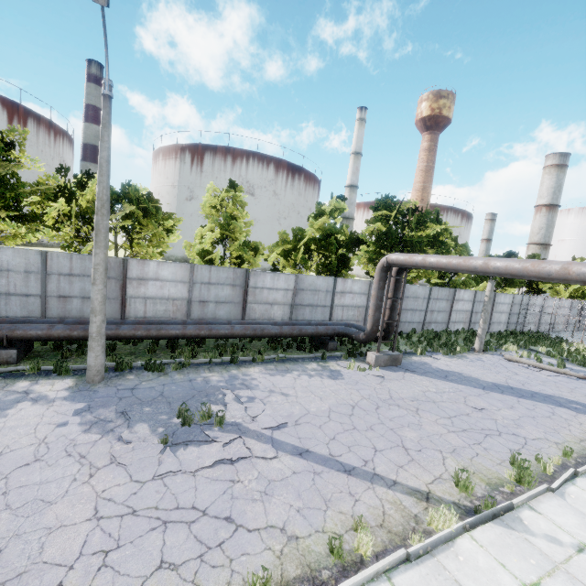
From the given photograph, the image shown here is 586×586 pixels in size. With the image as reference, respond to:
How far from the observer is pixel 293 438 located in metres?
7.61

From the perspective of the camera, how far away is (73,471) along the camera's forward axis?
18.8 feet

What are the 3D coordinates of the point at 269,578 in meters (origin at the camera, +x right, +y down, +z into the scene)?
(-0.32, 3.89, 4.00)

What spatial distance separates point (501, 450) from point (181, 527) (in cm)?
838

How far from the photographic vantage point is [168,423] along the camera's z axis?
758 cm

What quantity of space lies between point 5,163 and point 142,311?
8112 millimetres

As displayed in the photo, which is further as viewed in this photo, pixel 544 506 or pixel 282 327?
pixel 282 327

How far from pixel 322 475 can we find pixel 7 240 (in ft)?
52.1

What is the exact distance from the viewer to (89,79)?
57.8 meters

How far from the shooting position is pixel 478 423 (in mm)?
9570

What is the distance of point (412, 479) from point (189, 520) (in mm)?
4753

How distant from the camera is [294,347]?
50.6ft

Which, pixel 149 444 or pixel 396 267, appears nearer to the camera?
pixel 149 444

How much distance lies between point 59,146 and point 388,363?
9783 centimetres

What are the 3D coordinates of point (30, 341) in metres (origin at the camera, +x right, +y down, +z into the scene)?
(-8.97, 1.64, 10.02)

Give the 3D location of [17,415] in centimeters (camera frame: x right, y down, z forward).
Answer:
(-678, 301, 721)

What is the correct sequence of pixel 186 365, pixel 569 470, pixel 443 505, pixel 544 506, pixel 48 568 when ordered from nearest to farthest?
pixel 48 568 < pixel 443 505 < pixel 544 506 < pixel 569 470 < pixel 186 365

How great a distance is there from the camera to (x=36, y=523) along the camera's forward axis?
462 centimetres

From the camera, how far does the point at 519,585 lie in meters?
4.55

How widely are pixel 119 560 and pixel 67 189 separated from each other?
52.1ft

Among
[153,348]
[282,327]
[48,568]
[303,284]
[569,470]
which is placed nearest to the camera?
[48,568]

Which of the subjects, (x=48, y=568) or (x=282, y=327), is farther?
(x=282, y=327)

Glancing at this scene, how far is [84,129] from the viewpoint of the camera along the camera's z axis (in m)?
58.7
